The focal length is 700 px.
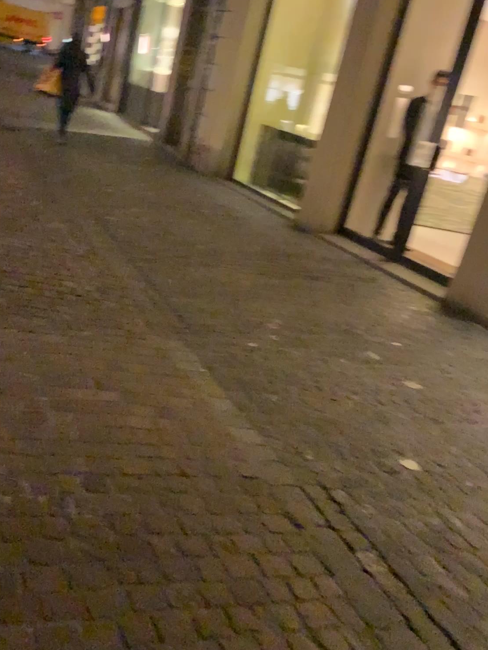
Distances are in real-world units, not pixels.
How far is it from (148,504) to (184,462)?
35 cm

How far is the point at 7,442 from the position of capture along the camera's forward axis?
234 centimetres

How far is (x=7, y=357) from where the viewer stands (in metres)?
2.96

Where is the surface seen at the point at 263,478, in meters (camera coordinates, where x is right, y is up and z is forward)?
(0.07, -0.58, 2.62)

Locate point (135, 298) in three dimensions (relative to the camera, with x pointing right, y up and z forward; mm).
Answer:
(-666, 164, 4294)

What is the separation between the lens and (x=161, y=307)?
168 inches

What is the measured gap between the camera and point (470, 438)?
3449mm

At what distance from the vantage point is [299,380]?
12.0 ft

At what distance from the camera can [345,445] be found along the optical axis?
121 inches

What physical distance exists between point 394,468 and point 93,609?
1616 millimetres

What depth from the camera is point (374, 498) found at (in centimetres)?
270

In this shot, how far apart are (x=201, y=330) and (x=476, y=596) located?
223cm

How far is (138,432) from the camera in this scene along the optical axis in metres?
2.67

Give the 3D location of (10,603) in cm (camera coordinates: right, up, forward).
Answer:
(-56, -67, 168)

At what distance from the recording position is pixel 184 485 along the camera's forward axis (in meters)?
2.42

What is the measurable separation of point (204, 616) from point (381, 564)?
74 centimetres

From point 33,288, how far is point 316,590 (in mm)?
2521
